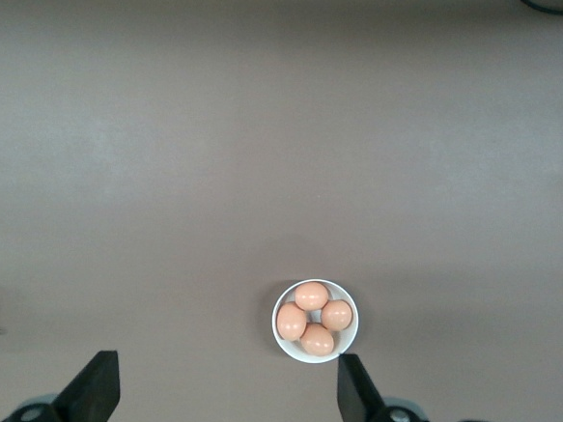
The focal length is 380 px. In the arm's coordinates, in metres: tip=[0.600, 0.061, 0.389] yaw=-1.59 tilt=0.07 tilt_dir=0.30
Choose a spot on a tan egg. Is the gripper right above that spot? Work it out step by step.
Tan egg: pixel (317, 340)
Spot straight below the gripper: (252, 253)
Error right in the picture ≈ 0.087 m
Error up in the picture ≈ -0.114 m
Picture right, in the arm's axes = (cos(yaw), sin(yaw)) = (cos(-1.59), sin(-1.59)) = (-0.019, -1.000)
Picture up, in the arm's axes = (-sin(yaw), cos(yaw)) = (1.000, -0.019)
Move = error right × picture right + error up × picture up = 0.087 × (-0.019, -1.000) + (-0.114) × (1.000, -0.019) = (-0.116, -0.085) m
Target = tip + move = (0.600, 0.061) + (-0.116, -0.085) = (0.484, -0.024) m
Distance to move = √((-0.116)² + (-0.085)²) = 0.144 m
Lined up (within 0.02 m)? 0.144 ≥ 0.02, so no
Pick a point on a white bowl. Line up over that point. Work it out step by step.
White bowl: pixel (343, 339)
Spot straight below the gripper: (252, 253)
Error right in the picture ≈ 0.126 m
Error up in the picture ≈ -0.120 m
Picture right, in the arm's axes = (cos(yaw), sin(yaw)) = (cos(-1.59), sin(-1.59)) = (-0.019, -1.000)
Picture up, in the arm's axes = (-sin(yaw), cos(yaw)) = (1.000, -0.019)
Move = error right × picture right + error up × picture up = 0.126 × (-0.019, -1.000) + (-0.120) × (1.000, -0.019) = (-0.122, -0.124) m
Target = tip + move = (0.600, 0.061) + (-0.122, -0.124) = (0.478, -0.063) m
Distance to move = √((-0.122)² + (-0.124)²) = 0.174 m
Lined up already (within 0.02 m)? 0.174 ≥ 0.02, so no
